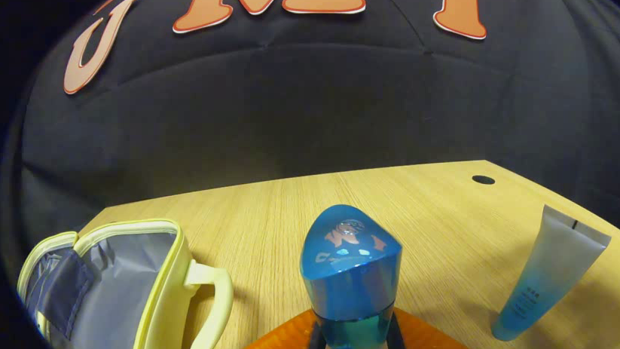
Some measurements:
**Question:** Quick one: depth of the blue bottle seen at (351, 283) (centimetres)? Just the number.
**Answer:** 7.2

**Question:** does the camera sit more than 50 cm from the wooden table seen at (449, 231)
**Answer:** no

**Question:** Check whether the spot at (403, 224) lies at a greater depth than the spot at (233, 89).
**Answer:** no

**Question:** Measure how far the wooden table seen at (449, 231) and the blue bottle seen at (351, 283) are from each other. I need it in centimetres. Just the number.
**Answer:** 26.7

**Question:** Range to the spot at (449, 260) (centimetres)? Just the number.
**Answer:** 22.3

